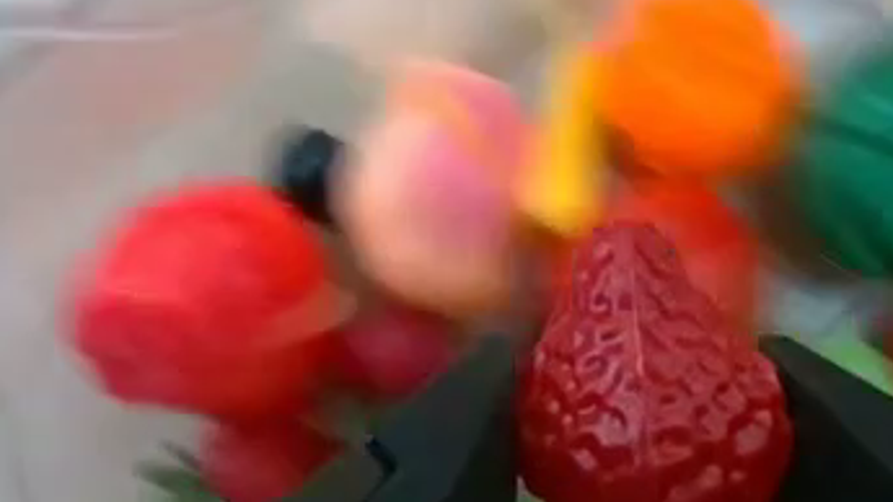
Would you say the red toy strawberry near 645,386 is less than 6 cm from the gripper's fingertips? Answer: Yes.
